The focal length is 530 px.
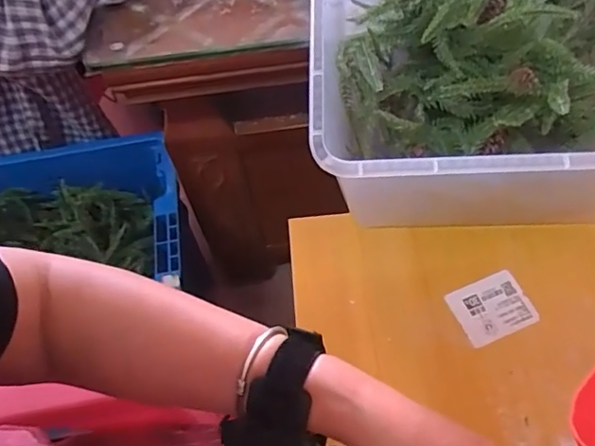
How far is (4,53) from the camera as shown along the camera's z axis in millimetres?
575

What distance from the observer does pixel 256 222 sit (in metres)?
0.821

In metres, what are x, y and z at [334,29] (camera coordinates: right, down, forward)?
(0.039, -0.195, 0.561)

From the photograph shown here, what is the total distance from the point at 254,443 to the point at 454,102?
11.33 inches

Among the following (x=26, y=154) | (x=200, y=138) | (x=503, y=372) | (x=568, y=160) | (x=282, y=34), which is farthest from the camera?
(x=26, y=154)

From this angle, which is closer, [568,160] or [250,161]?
[568,160]

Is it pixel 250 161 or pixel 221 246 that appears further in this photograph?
pixel 221 246

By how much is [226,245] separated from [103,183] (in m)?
0.215

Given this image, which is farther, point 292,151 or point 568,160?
point 292,151

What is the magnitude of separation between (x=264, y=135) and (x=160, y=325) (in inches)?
16.96

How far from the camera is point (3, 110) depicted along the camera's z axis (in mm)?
790

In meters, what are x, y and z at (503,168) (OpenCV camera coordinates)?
(0.121, -0.031, 0.309)

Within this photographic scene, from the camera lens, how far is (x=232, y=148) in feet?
2.285

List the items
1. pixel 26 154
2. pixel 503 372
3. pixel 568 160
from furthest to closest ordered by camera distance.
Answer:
pixel 26 154 → pixel 503 372 → pixel 568 160

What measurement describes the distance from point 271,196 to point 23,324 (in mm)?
493

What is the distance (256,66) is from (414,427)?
42.2cm

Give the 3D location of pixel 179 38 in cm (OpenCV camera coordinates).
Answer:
(-12.0, -18.7, 57.0)

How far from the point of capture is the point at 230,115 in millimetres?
682

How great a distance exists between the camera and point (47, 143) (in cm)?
85.6

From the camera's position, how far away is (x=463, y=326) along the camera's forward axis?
39.7cm

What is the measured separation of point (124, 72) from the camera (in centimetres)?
56.1

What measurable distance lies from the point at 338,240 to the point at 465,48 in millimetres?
175

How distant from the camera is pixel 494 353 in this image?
0.383 meters
